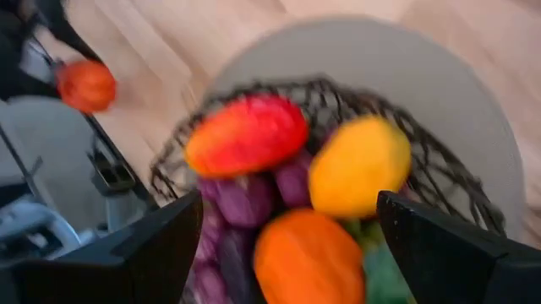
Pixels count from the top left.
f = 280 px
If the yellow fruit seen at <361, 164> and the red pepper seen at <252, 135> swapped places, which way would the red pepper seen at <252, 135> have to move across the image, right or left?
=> right
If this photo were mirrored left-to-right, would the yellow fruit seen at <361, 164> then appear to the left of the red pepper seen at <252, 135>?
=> yes
